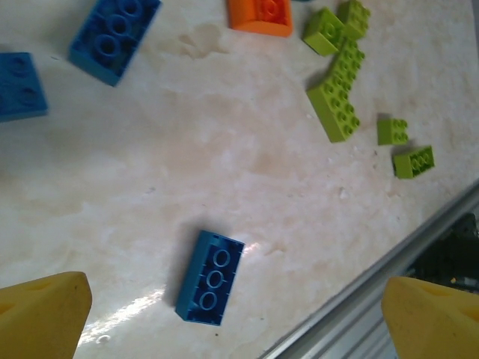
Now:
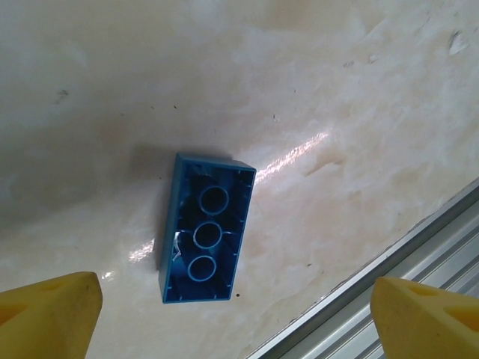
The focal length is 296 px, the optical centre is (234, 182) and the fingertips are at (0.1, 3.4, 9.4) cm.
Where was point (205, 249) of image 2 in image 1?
[212, 288]
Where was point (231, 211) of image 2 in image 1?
[228, 267]
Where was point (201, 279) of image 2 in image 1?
[207, 308]
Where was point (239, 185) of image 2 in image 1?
[234, 251]
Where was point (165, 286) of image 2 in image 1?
[187, 309]
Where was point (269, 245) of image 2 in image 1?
[239, 299]
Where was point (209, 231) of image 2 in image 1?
[215, 277]
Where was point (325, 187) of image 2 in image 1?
[275, 265]
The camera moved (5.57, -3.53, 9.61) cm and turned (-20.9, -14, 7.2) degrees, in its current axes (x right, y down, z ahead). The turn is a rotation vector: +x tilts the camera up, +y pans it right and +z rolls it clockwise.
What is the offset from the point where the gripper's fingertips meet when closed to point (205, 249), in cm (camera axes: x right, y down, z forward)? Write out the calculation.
In image 1: (212, 288)
Lens distortion: small
Corrected for the turn = (212, 288) rotated by (20.9, 14, -7.2) degrees = (291, 174)
Shift in x = 291 − 205 = 86 px
Pixels from centre = 291 − 234 = 57 px
Depth = (focal length × move right − pixels from centre × move ahead) / shift = (296 × 5.57 − 57 × 9.61) / 86 = (1648.72 − 547.77) / 86 = 1100.95 / 86 = 12.8 cm
Right of the camera = (x − centre x) × depth / focal length = (205 − 234) × 12.8 / 296 = -1.3 cm
Down from the camera = (y − centre y) × depth / focal length = (249 − 182) × 12.8 / 296 = 2.9 cm
From the fingertips = (right, down, depth) − fingertips = (-1.3, 2.9, 12.8) − (0.1, 3.4, 9.4) = (-1.4, -0.5, 3.4) cm
Is that point where the fingertips would close? no
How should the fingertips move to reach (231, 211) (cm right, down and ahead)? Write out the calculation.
In image 1: (228, 267)
Lens distortion: small
Corrected for the turn = (228, 267) rotated by (20.9, 14, -7.2) degrees = (305, 153)
Shift in x = 305 − 231 = 74 px
Pixels from centre = 305 − 234 = 71 px
Depth = (focal length × move right − pixels from centre × move ahead) / shift = (296 × 5.57 − 71 × 9.61) / 74 = (1648.72 − 682.31) / 74 = 966.41 / 74 = 13.1 cm
Right of the camera = (x − centre x) × depth / focal length = (231 − 234) × 13.1 / 296 = -0.1 cm
Down from the camera = (y − centre y) × depth / focal length = (211 − 182) × 13.1 / 296 = 1.3 cm
From the fingertips = (right, down, depth) − fingertips = (-0.1, 1.3, 13.1) − (0.1, 3.4, 9.4) = (-0.2, -2.1, 3.7) cm
Is that point where the fingertips would close? no
